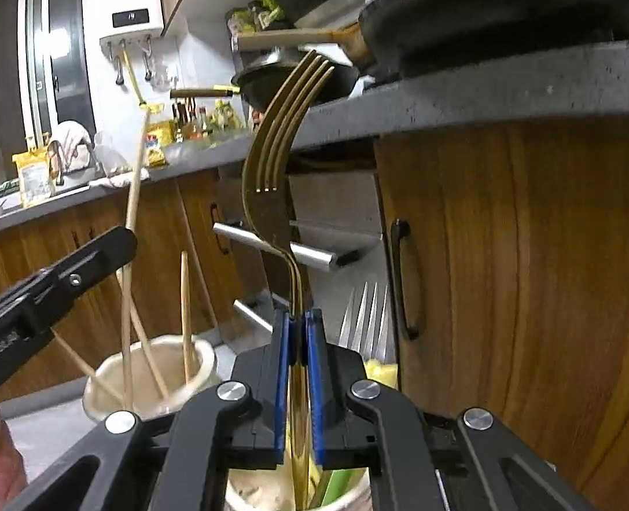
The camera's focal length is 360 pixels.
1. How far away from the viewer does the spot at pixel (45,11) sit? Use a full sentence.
The camera sees the spot at pixel (45,11) at a depth of 123.6 centimeters.
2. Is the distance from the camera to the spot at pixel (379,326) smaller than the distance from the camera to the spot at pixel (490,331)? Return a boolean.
false
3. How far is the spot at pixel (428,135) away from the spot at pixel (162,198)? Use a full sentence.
The distance of the spot at pixel (428,135) from the spot at pixel (162,198) is about 115.7 centimeters.
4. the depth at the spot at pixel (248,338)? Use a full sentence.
The z-distance from the camera to the spot at pixel (248,338) is 111.0 centimeters.
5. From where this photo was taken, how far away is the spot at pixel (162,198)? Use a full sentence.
By my estimate, the spot at pixel (162,198) is 124.4 centimeters from the camera.
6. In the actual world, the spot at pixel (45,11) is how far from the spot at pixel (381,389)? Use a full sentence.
The spot at pixel (45,11) and the spot at pixel (381,389) are 240.9 centimeters apart.
